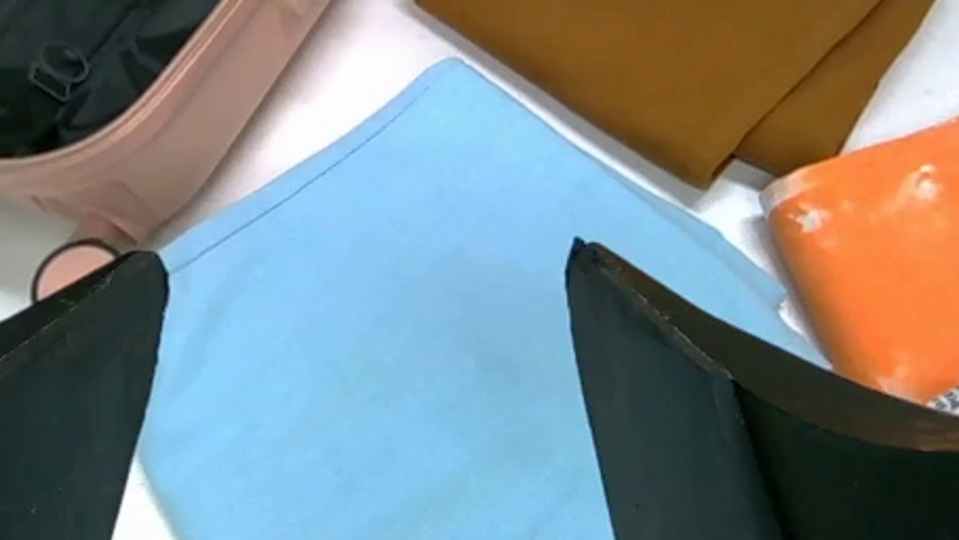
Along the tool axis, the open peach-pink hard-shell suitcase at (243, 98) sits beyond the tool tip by 26.4 centimeters.
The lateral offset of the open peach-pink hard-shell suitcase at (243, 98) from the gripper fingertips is 8.3 centimeters to the left.
